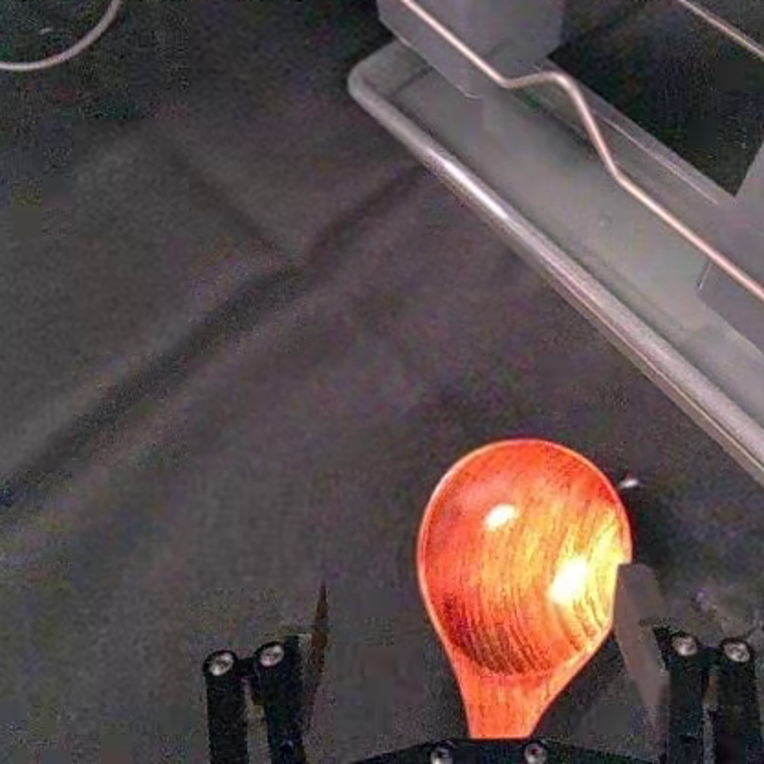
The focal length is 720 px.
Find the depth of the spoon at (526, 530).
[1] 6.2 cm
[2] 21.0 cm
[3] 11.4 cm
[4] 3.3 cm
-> [2]
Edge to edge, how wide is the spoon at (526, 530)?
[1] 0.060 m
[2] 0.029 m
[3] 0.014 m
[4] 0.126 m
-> [1]
